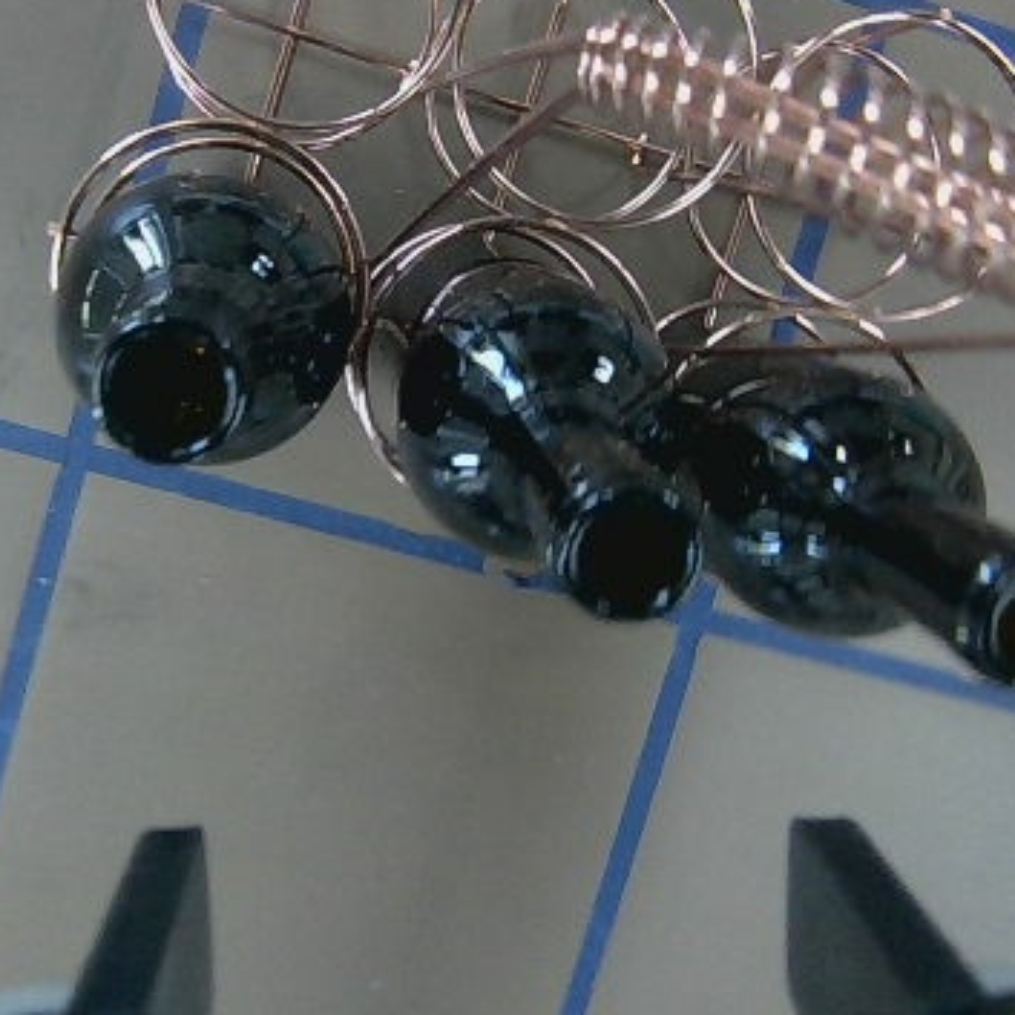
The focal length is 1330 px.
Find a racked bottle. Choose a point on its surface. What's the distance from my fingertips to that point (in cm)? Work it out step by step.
Where the fingertips would meet: at (495, 885), depth ≈ 16.0 cm
Racked bottle: at (524, 372), depth ≈ 31.3 cm
Ahead = object depth - fingertip depth = 31.3 - 16.0 = 15.3 cm
Right of the fingertips ≈ 1.7 cm
Down from the fingertips ≈ -6.3 cm
Total distance = sqrt(ahead^2 + right^2 + down^2) = sqrt(15.3^2 + 1.7^2 + (-6.3)^2) = 16.6 cm
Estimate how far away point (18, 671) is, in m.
0.48
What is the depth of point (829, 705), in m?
0.51
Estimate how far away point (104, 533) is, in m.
0.48
